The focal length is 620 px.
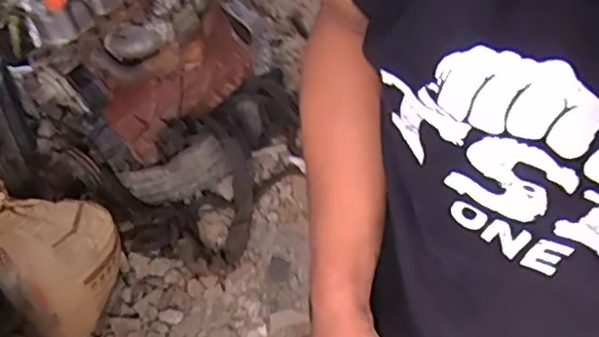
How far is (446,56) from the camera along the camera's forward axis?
0.946 ft

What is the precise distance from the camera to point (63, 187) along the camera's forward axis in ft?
6.868

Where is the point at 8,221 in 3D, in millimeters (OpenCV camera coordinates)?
(-744, 136, 1563)

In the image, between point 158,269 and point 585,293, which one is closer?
point 585,293

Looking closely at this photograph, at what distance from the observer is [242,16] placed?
1.838 m

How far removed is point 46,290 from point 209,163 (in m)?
0.602

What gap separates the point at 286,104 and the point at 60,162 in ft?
2.650

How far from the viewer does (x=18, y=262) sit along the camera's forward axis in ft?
4.836

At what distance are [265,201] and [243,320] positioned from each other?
0.403 meters

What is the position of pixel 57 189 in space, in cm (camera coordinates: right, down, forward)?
(-81.6, 7.1, 207.5)

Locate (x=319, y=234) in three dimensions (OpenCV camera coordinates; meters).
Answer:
(0.016, 0.051, 0.487)

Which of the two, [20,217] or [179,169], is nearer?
[20,217]

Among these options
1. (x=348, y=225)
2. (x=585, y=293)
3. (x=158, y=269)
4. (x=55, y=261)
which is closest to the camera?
(x=585, y=293)

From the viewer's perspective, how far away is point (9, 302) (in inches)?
61.58

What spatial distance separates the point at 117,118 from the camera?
1.793 metres

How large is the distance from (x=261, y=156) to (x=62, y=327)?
801 mm

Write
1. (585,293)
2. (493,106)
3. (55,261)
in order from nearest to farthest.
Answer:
1. (493,106)
2. (585,293)
3. (55,261)

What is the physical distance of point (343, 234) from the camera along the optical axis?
0.478 meters

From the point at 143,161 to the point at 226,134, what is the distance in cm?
25.9

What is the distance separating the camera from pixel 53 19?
4.987 ft

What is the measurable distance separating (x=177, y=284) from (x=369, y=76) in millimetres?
1338

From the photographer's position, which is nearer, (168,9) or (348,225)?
(348,225)

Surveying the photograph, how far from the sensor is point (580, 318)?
0.387m
